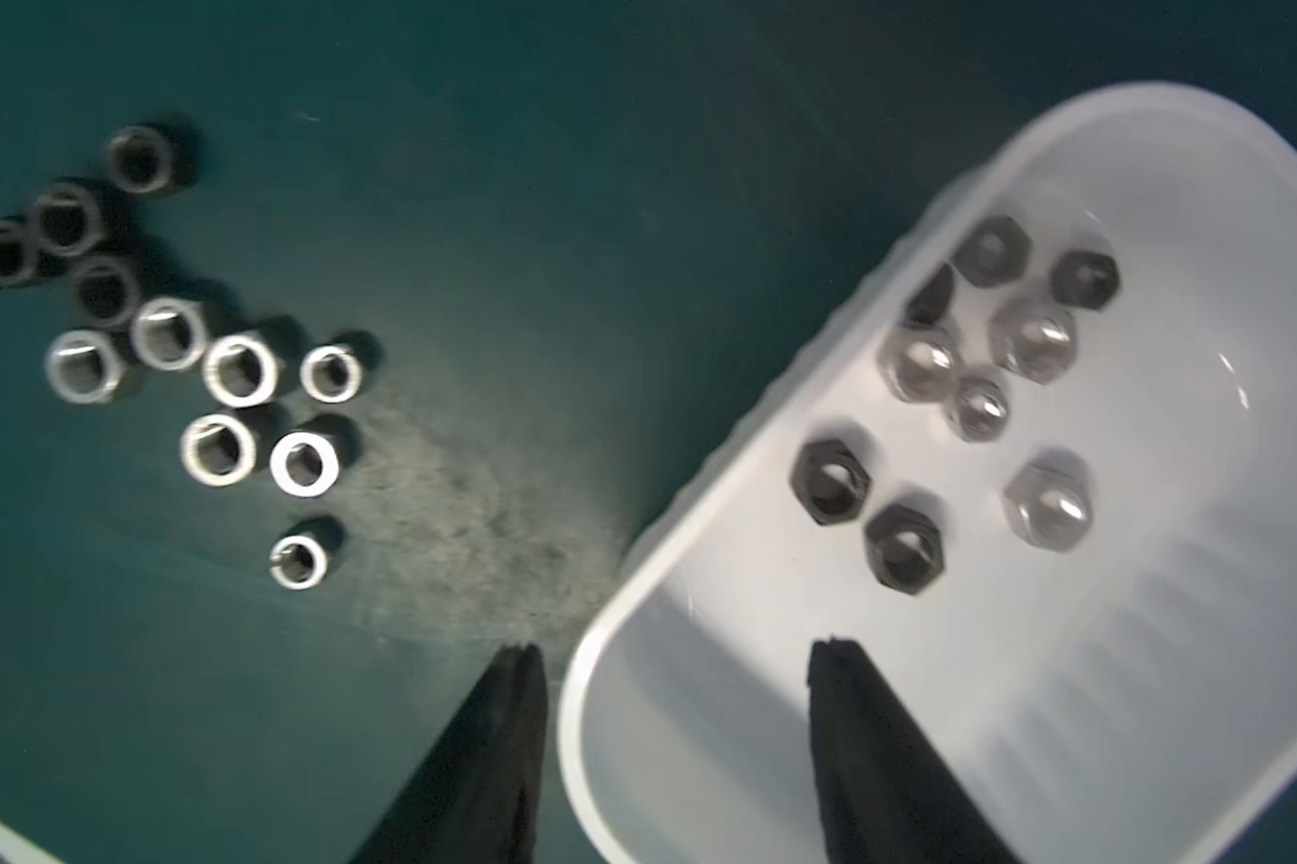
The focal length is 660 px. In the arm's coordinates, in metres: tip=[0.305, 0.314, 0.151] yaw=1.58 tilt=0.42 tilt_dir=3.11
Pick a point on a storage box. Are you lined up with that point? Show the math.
Storage box: pixel (1197, 728)
Where the gripper would land: (673, 532)
Offset right in the image ~ 0.162 m
Offset up in the image ~ -0.065 m
Image right, in the arm's axes = (cos(yaw), sin(yaw)) = (cos(1.58), sin(1.58)) = (-0.009, 1.000)
Image up, in the arm's axes = (-sin(yaw), cos(yaw)) = (-1.000, -0.009)
Move = offset right * image right + offset up * image up = 0.162 * (-0.009, 1.000) + (-0.065) * (-1.000, -0.009) = (0.064, 0.163) m
New position = tip + move = (0.305, 0.314) + (0.064, 0.163) = (0.369, 0.477) m
Distance to move = sqrt(0.064**2 + 0.163**2) = 0.175 m
Lined up (within 0.02 m)? 0.175 >= 0.02, so no
